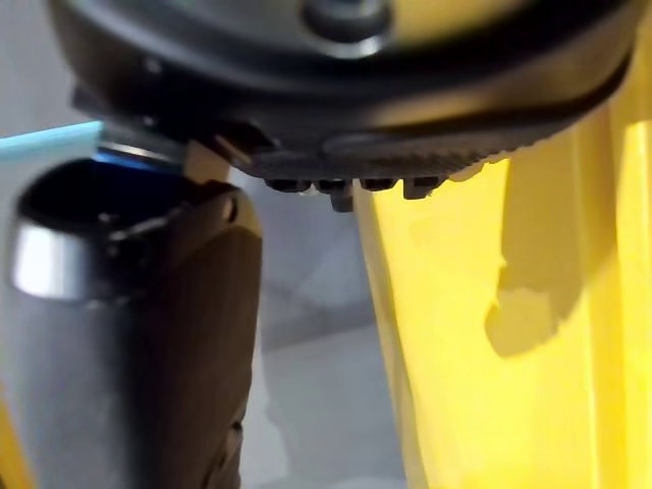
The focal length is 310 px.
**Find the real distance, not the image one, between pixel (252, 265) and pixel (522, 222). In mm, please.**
~107 mm

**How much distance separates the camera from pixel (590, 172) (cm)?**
9.1 cm or so.

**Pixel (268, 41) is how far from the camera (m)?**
That's 0.044 m.

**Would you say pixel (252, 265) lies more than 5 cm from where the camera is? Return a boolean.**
true

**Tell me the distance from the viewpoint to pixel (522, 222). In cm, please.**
12.2 cm, roughly.

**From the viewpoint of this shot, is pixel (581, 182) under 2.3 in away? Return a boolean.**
false

